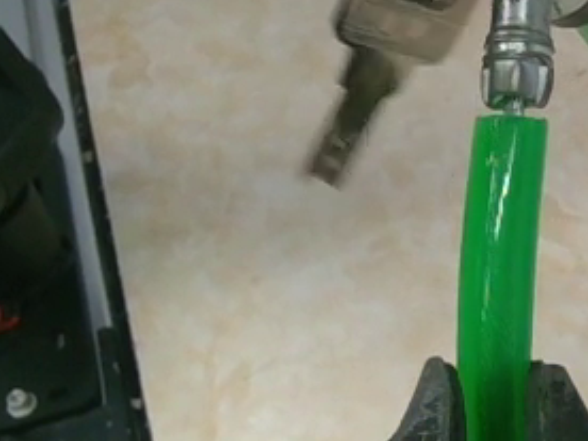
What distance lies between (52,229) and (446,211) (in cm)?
21.5

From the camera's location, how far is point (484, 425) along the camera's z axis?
11.1 cm

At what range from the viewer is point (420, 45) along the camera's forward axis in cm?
12.8

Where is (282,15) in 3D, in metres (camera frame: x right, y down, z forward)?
(-0.005, -0.146, 0.687)

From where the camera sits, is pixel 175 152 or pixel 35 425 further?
pixel 175 152

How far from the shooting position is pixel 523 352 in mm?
135

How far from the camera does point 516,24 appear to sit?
0.446 ft

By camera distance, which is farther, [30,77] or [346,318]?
[346,318]

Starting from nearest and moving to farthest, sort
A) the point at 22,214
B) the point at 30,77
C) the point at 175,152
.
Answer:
the point at 30,77 < the point at 22,214 < the point at 175,152

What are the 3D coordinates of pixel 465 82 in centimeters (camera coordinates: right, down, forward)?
(11.6, -9.4, 62.1)

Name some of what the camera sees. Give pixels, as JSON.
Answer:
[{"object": "green cable", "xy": [497, 252]}]

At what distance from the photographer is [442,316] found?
1.648ft

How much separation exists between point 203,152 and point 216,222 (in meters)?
0.059

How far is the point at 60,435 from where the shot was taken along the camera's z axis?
0.489 m

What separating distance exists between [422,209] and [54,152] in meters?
0.230

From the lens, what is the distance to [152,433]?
48.6 cm

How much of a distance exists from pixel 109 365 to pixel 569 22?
1.343 ft

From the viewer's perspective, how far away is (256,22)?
0.686 meters
